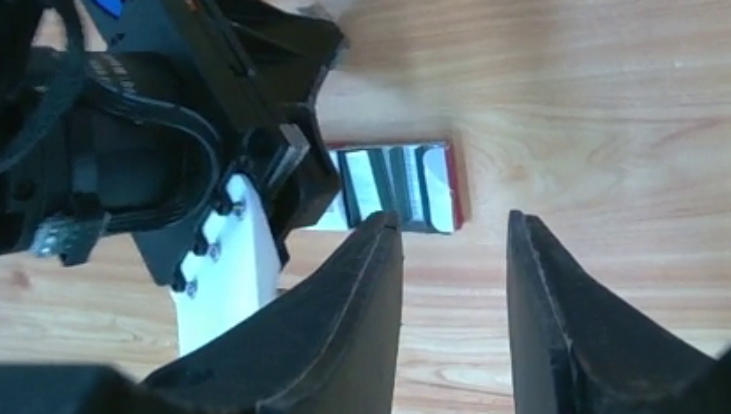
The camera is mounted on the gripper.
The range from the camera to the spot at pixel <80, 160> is 21.3 centimeters.
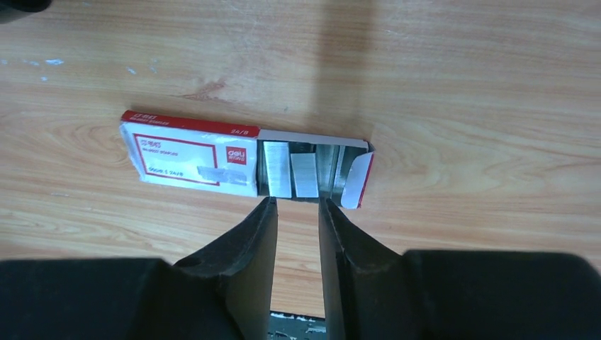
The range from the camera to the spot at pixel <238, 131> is 14.5 centimeters.
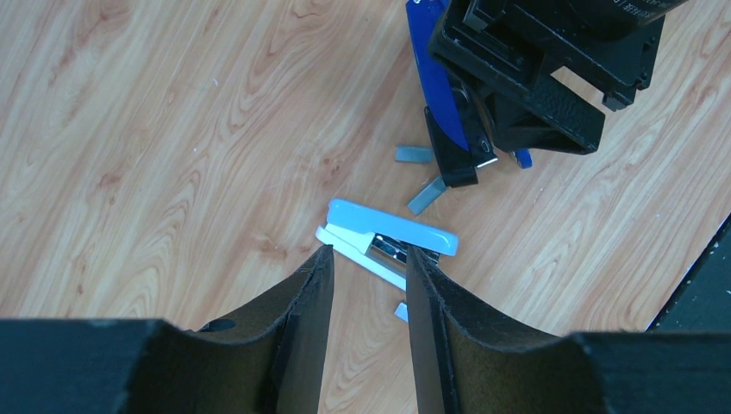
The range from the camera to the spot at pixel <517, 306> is 29.2 centimeters.
